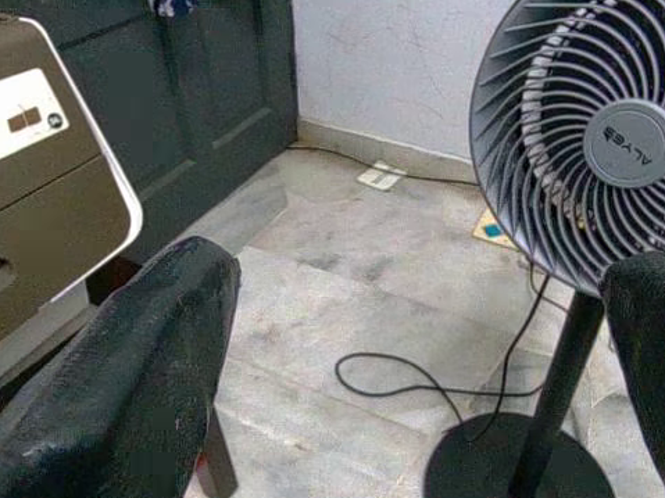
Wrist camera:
less depth (the point at x=569, y=339 vs the point at x=389, y=330) ... the point at x=569, y=339
the point at x=289, y=490 camera depth ... 91.0 centimetres
camera range to the point at x=100, y=4 ... 103.0 centimetres
Euclidean distance the point at x=289, y=490 to the point at x=100, y=4 ... 89.0 centimetres
foreground pick, the point at x=300, y=201 vs the point at x=175, y=322 ... the point at x=175, y=322
Distance (the point at x=300, y=201, the point at x=175, y=322) ... 141.5 centimetres
the point at x=389, y=330 to the point at x=481, y=154 straight line ... 71.9 centimetres
